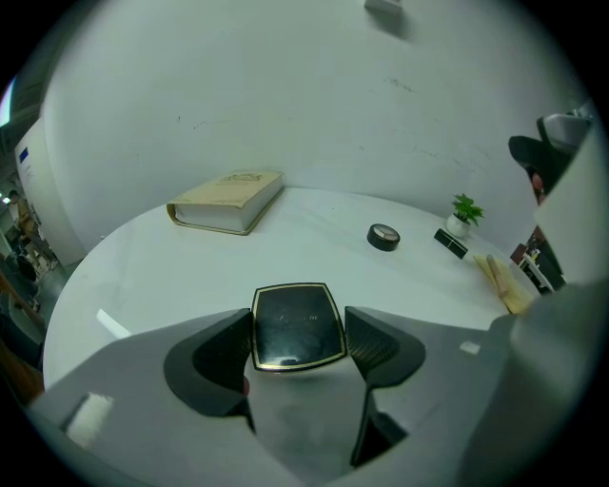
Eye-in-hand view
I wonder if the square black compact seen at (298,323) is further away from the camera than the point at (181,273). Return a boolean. False
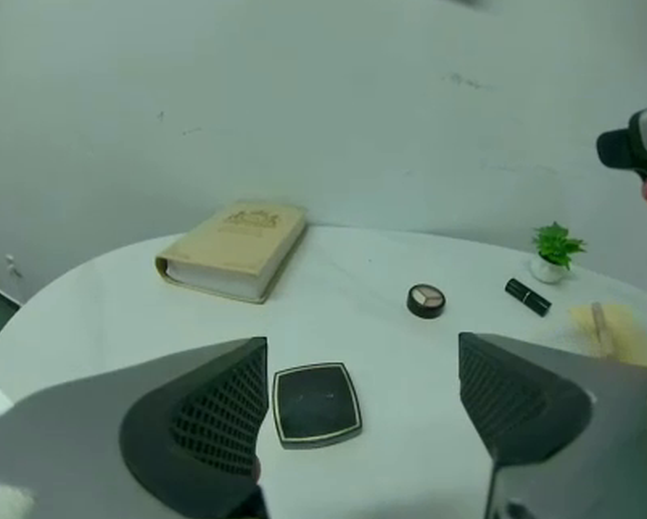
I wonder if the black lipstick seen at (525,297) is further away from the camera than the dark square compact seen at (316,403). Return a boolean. True
